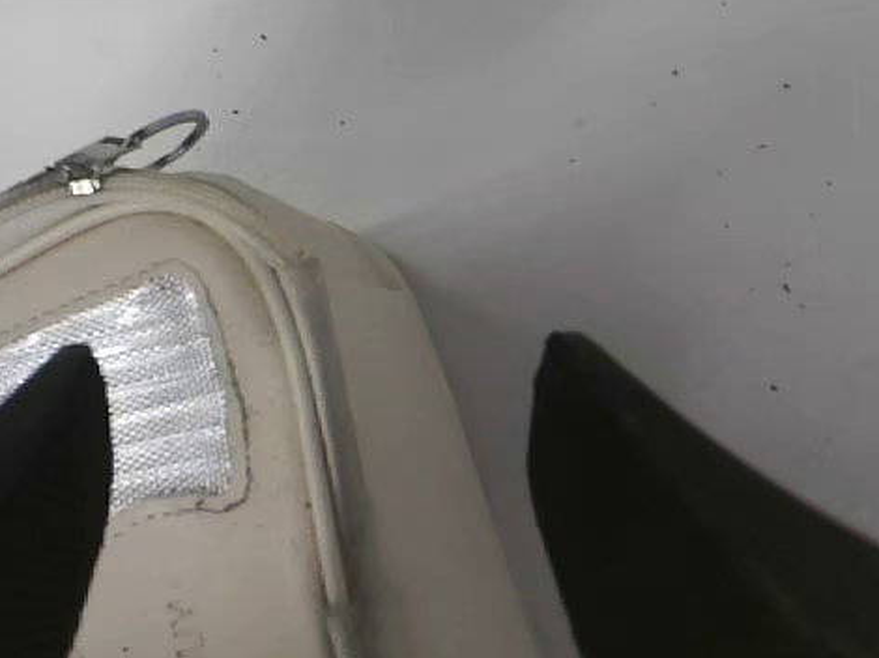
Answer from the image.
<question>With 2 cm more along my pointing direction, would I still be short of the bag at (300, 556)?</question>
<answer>Yes.</answer>
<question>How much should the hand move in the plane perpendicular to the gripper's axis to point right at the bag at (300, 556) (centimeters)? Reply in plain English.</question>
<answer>Shift 0.4 cm to the left and 5.6 cm down.</answer>
